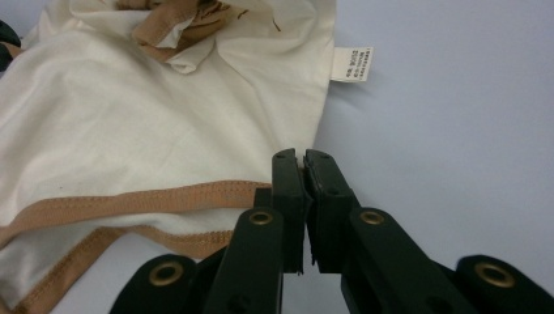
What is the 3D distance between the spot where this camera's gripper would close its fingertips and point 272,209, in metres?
0.039

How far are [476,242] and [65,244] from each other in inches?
6.78

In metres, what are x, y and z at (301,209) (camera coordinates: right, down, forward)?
(0.007, 0.014, 0.076)

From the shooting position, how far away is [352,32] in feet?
0.605

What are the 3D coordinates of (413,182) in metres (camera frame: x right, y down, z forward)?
(0.067, 0.012, 0.138)

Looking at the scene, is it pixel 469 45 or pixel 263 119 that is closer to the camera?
pixel 263 119

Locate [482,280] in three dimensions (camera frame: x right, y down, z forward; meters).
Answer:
(0.041, 0.024, 0.056)

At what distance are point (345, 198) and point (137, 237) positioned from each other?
0.087 metres

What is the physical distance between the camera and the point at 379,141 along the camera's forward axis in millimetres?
148

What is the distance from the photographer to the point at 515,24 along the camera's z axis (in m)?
0.182

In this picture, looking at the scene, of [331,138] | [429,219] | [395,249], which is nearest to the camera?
[395,249]

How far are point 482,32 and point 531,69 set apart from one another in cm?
3.7

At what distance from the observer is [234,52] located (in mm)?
158

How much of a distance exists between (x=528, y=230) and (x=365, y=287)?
110 mm

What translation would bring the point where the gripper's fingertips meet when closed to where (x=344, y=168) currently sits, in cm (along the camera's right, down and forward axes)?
(2.5, -0.3, 3.0)

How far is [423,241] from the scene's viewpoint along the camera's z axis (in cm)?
12.5

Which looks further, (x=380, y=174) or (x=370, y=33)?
(x=370, y=33)

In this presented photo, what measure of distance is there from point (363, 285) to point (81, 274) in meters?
0.107

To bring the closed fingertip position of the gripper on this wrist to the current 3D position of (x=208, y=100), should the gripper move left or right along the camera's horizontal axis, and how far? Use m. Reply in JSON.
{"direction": "left", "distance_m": 0.044}

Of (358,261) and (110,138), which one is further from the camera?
(110,138)

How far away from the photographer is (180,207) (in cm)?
11.1

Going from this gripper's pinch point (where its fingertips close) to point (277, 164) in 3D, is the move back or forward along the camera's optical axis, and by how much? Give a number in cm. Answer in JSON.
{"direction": "back", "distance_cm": 2.0}

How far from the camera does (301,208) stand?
76 millimetres

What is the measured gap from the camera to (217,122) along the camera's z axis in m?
0.137

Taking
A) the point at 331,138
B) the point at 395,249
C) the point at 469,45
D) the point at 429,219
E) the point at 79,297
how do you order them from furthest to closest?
1. the point at 469,45
2. the point at 331,138
3. the point at 429,219
4. the point at 79,297
5. the point at 395,249

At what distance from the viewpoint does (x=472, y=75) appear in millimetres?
165

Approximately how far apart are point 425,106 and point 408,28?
0.063 m
